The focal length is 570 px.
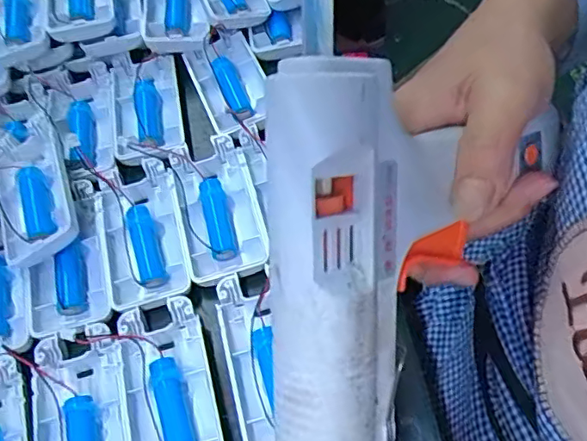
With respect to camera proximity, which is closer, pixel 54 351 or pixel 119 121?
pixel 54 351

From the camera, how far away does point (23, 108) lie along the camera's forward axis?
39.1 cm

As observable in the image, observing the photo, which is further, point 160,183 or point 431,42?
point 431,42

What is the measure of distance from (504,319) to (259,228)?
5.65 inches

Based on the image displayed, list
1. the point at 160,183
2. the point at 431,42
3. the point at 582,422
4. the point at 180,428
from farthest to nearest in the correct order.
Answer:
the point at 431,42 → the point at 160,183 → the point at 180,428 → the point at 582,422

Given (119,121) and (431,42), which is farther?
(431,42)

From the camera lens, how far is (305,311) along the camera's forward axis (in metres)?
0.201

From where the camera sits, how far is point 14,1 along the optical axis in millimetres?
389

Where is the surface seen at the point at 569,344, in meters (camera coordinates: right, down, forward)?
(0.116, 0.052, 0.239)

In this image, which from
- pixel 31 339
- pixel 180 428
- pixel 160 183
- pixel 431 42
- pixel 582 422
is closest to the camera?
pixel 582 422

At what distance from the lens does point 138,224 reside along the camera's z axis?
330mm

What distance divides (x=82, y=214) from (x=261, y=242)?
117 millimetres

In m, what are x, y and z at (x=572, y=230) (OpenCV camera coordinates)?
(0.119, 0.004, 0.244)

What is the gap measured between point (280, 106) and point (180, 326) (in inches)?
6.21

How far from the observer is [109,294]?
0.311m

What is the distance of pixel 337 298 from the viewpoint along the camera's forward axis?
20.0 centimetres

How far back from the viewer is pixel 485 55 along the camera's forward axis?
0.248 m

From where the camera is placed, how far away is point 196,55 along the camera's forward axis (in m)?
0.396

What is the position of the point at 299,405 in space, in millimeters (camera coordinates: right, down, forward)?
(2, 68, 210)

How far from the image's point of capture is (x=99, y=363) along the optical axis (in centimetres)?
30.5

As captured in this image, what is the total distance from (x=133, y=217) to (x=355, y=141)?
182mm

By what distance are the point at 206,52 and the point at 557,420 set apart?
0.310m

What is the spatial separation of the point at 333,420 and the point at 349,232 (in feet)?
0.227
